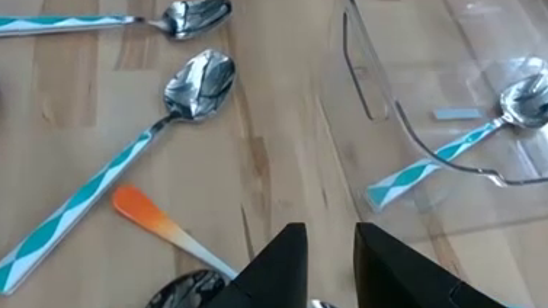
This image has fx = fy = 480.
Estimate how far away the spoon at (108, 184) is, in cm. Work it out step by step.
Actual size ≈ 19.6 cm
Edge pixels: (4, 294), (228, 59)
Size in pixels = √((228 − 4)² + (294 − 59)²) = 325 px
Depth = focal length × actual size ÷ size in pixels = 480 × 19.6 ÷ 325 = 28.9 cm
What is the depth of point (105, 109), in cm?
32.0
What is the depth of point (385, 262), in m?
0.084
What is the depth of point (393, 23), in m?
0.420
